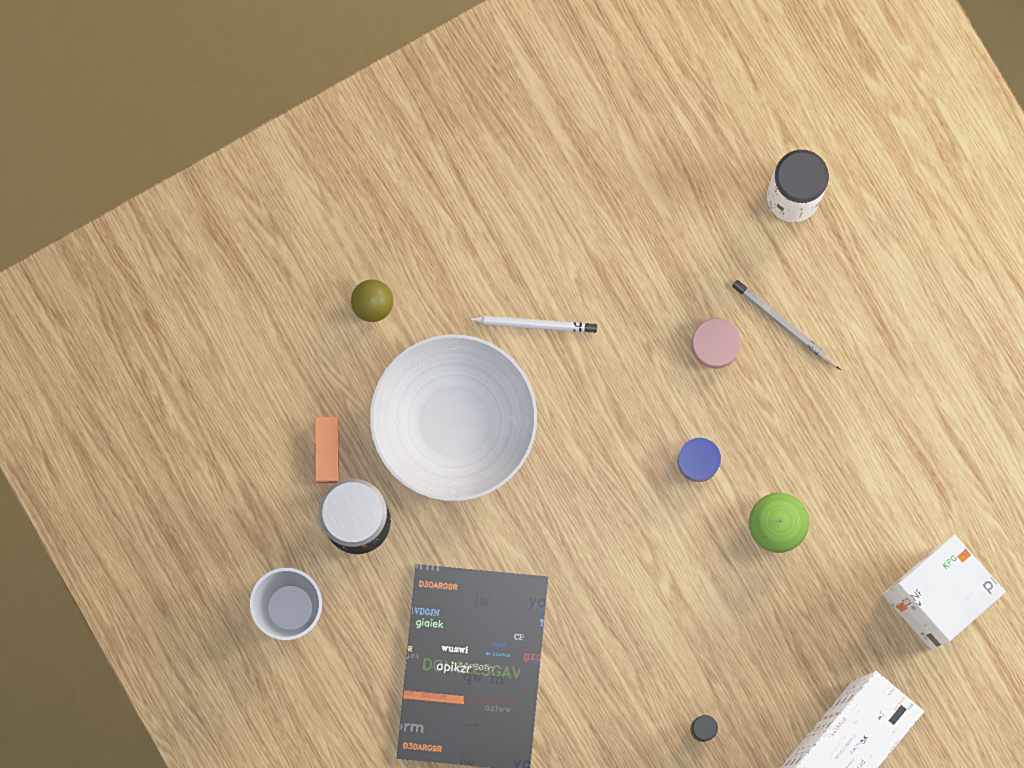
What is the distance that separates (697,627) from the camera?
399.7 centimetres

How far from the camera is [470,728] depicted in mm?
3976

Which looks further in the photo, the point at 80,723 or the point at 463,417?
the point at 80,723

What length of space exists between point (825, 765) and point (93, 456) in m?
0.82

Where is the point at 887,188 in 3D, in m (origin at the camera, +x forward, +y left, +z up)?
(4.044, -0.377, 0.196)

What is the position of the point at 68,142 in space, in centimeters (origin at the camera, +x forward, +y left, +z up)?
(495.9, 54.6, 29.7)

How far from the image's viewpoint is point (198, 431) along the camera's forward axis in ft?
13.19

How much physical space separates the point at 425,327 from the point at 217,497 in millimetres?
268

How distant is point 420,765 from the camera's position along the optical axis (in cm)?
398.4

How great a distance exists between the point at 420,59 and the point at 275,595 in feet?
1.83

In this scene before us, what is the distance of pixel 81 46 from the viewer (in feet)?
16.31

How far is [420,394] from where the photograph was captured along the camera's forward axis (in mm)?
4019

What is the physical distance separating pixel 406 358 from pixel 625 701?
403mm

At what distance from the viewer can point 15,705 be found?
16.024 ft

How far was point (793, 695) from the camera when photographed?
399.0 cm

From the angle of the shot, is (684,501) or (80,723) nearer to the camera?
(684,501)
